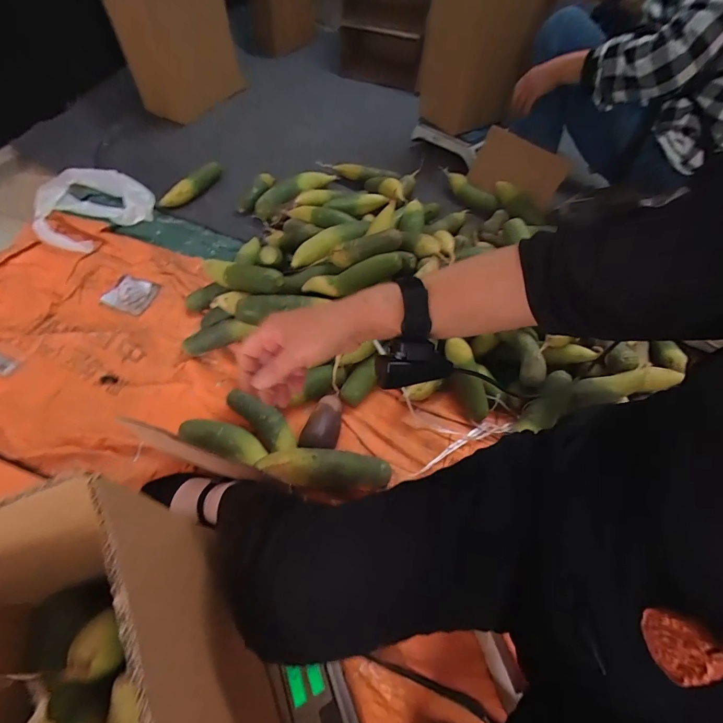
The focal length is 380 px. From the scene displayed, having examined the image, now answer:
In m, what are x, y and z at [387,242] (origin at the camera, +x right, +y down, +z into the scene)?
(0.057, -0.258, 0.828)

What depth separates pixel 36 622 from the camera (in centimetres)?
39.0

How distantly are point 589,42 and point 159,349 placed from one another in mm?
1406

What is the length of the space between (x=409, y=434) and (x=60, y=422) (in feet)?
2.268

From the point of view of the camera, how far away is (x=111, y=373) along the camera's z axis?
0.839 m

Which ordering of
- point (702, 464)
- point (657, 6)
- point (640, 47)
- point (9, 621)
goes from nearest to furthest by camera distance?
1. point (702, 464)
2. point (9, 621)
3. point (640, 47)
4. point (657, 6)

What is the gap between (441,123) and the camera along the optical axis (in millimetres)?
2372

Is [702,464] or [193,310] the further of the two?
[193,310]

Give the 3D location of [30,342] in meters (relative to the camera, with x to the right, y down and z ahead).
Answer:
(-0.733, -0.042, 0.843)

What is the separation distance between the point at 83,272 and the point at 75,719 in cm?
98.9

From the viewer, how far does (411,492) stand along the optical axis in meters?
0.390

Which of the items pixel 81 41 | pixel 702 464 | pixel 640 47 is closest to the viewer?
pixel 702 464

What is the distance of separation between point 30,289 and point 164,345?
0.446 metres

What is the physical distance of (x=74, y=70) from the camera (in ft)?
4.418

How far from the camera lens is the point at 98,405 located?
782mm

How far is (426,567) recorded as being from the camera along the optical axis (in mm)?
355

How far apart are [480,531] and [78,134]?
1.949 metres

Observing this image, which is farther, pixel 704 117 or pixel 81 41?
pixel 81 41

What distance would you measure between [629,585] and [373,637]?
21.4 cm

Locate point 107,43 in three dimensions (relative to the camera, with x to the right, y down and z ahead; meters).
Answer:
(-0.881, -1.104, 1.325)

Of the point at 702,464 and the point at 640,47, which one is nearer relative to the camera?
the point at 702,464

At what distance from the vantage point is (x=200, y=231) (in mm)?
1148

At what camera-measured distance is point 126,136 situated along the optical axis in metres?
1.545
